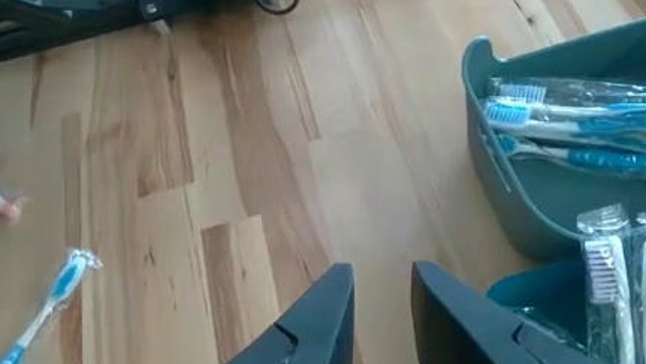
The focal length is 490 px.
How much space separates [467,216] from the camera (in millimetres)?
324

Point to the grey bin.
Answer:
(567, 219)

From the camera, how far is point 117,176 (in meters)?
0.377

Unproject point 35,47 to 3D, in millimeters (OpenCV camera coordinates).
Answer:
(-261, -122, 450)

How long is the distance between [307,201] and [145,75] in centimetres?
19.2

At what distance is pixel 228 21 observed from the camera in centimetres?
44.0

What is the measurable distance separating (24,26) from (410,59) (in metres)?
0.335

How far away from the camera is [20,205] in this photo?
0.377 metres

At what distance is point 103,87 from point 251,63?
0.425ft

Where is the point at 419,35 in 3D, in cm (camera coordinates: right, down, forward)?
(8.1, -12.2, 40.4)

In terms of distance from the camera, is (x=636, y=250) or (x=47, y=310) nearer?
(x=636, y=250)

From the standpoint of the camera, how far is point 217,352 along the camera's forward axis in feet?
0.998

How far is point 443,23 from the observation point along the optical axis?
0.406 meters

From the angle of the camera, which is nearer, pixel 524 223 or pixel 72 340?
pixel 524 223

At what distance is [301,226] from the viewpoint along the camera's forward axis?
337 mm

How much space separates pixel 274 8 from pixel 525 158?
0.256 m

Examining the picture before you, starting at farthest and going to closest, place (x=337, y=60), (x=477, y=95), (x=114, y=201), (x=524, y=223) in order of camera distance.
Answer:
(x=337, y=60)
(x=114, y=201)
(x=477, y=95)
(x=524, y=223)

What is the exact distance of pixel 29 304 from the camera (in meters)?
0.337
